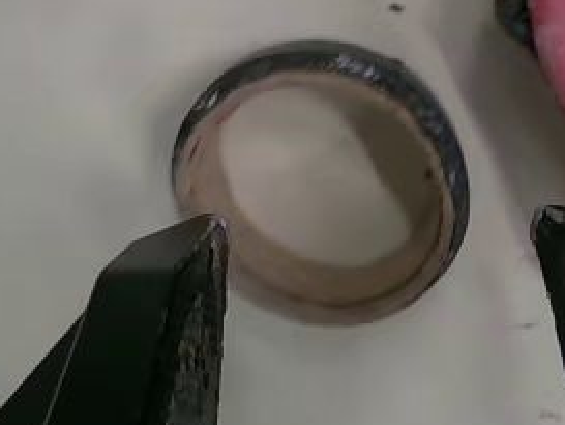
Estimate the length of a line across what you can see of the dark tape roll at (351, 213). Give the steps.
Actual span ≈ 4.2 cm
Endpoints: (241, 60), (413, 299)
Span in pixels = √((413 - 241)² + (299 - 60)²) = 294 px
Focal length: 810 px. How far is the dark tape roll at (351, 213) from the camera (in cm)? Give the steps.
Depth = focal length × actual span / span in pixels = 810 × 4.2 / 294 = 11.6 cm
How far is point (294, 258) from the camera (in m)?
0.120
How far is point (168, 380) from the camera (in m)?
0.069
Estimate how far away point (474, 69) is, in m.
0.109
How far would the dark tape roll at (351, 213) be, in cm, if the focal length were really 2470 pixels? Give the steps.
Depth = focal length × actual span / span in pixels = 2470 × 4.2 / 294 = 35.3 cm
